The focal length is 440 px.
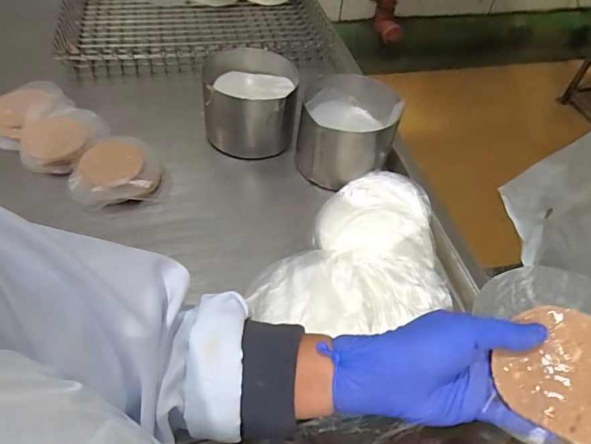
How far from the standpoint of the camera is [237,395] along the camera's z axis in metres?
0.304

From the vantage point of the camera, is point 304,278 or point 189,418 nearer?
point 189,418

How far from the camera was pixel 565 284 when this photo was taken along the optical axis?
317mm

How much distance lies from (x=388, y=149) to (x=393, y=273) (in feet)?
0.765

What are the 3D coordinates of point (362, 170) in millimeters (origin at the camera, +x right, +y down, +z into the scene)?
(97, -74, 635)

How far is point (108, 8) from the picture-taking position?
947mm

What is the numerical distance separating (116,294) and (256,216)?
34.0cm

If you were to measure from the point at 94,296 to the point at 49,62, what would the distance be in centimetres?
61.6

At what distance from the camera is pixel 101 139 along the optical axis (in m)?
0.644

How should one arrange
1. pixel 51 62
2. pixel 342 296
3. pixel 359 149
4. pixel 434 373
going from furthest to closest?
pixel 51 62
pixel 359 149
pixel 342 296
pixel 434 373

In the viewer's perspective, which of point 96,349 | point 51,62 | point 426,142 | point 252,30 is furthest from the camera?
point 426,142

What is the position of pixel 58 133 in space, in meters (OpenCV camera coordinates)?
(-0.333, -0.124, 0.616)

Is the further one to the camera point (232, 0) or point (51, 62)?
point (232, 0)

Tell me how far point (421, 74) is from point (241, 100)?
1715 mm

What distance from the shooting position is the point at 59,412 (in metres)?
0.197

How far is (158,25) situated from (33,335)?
836 millimetres

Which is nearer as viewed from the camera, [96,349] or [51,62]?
[96,349]

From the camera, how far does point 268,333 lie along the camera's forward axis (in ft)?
1.104

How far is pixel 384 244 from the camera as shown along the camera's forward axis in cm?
54.8

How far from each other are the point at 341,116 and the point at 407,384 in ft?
1.582

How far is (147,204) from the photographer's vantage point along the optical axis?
0.598 metres

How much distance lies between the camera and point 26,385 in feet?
0.625

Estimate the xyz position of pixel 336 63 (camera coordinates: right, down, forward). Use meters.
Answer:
(0.083, -0.320, 0.886)
